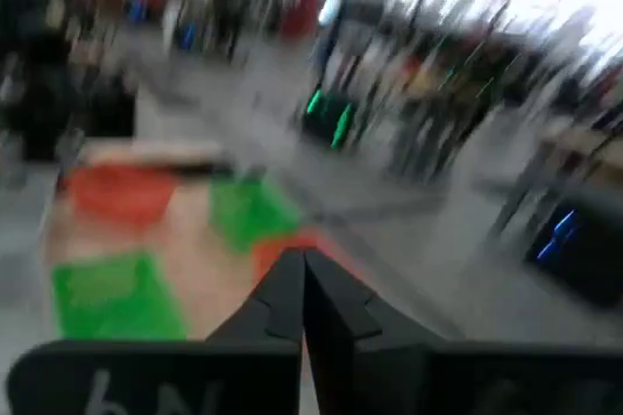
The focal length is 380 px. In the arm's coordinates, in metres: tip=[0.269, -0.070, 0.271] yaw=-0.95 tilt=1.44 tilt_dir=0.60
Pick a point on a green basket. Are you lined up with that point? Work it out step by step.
Green basket: pixel (117, 303)
Going straight down, the gripper lands: below the picture
Offset right in the picture ≈ -0.145 m
Offset up in the picture ≈ 0.271 m
Picture right, in the arm's axes = (cos(yaw), sin(yaw)) = (cos(-0.95), sin(-0.95)) = (0.582, -0.813)
Picture up, in the arm's axes = (-sin(yaw), cos(yaw)) = (0.813, 0.582)
Move = offset right * picture right + offset up * picture up = -0.145 * (0.582, -0.813) + 0.271 * (0.813, 0.582) = (0.136, 0.276) m
New position = tip + move = (0.269, -0.070) + (0.136, 0.276) = (0.405, 0.206) m
Distance to move = sqrt(0.136^2 + 0.276^2) = 0.308 m
Lined up (within 0.02 m)? 0.308 >= 0.02, so no
